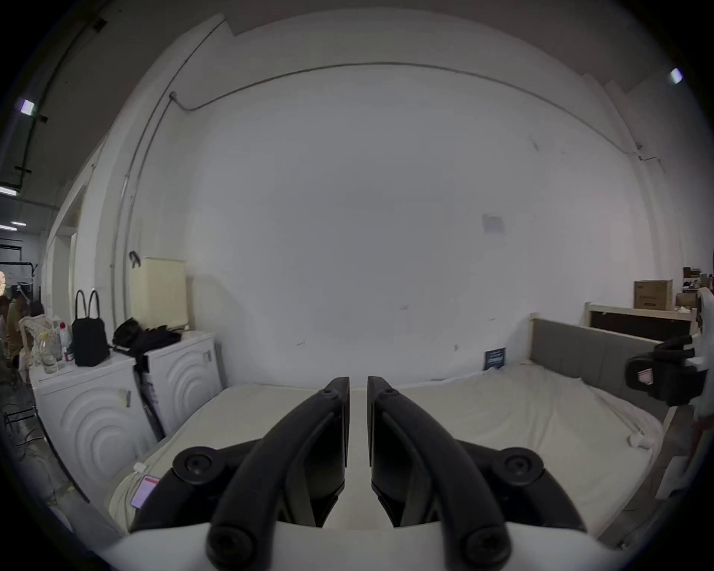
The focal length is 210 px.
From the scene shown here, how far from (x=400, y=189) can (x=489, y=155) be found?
0.915 metres

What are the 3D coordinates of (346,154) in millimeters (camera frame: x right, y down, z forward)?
(-76, -934, 1337)

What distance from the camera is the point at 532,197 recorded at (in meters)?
1.315

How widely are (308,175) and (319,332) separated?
105.7 centimetres

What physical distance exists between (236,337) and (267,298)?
37.6cm

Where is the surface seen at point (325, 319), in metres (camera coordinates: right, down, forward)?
(-0.193, 0.207, 1.285)

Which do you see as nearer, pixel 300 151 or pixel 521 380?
pixel 521 380

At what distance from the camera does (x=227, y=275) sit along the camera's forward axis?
131.3 centimetres

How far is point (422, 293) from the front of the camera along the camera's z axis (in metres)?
1.285

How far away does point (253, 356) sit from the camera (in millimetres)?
1283

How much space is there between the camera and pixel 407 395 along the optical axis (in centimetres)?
109.9

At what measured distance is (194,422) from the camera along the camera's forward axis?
750 mm

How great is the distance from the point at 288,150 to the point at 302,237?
2.392 ft

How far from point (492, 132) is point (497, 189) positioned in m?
0.654

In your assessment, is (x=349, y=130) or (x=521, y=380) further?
(x=349, y=130)

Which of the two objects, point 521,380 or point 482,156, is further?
point 482,156

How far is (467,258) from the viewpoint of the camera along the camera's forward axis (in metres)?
1.294

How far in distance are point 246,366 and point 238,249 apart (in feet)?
2.665

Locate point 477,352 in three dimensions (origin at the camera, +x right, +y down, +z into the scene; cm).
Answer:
(81.7, 45.4, 125.5)

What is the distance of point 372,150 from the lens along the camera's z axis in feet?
4.389

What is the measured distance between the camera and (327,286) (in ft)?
4.247
